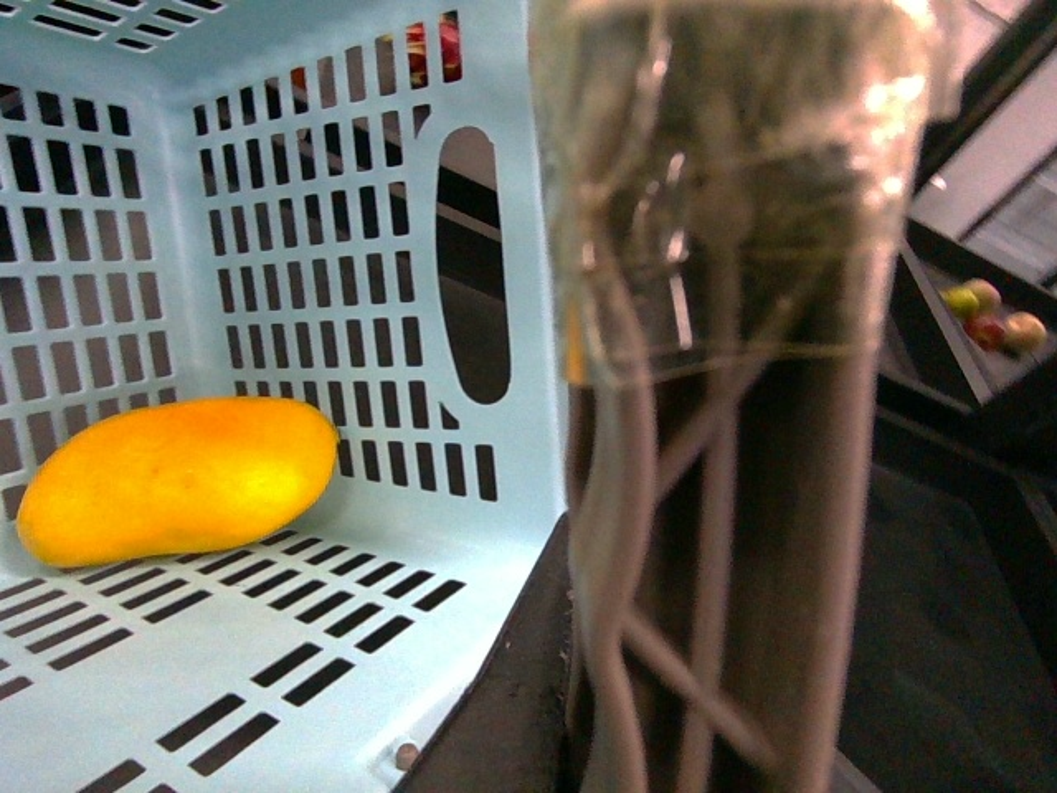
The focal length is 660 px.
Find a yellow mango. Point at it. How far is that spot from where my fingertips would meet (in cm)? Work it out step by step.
Where the fingertips would meet: at (594, 524), depth ≈ 10.2 cm
Yellow mango: at (174, 479), depth ≈ 26.2 cm
Ahead = object depth - fingertip depth = 26.2 - 10.2 = 16.0 cm
Right of the fingertips ≈ -15.2 cm
Down from the fingertips ≈ 1.2 cm
Total distance = √(ahead² + right² + down²) = √(16.0² + (-15.2)² + 1.2²) = 22.1 cm
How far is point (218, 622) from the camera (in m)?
0.24
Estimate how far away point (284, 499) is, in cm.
27.9
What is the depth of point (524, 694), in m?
0.07
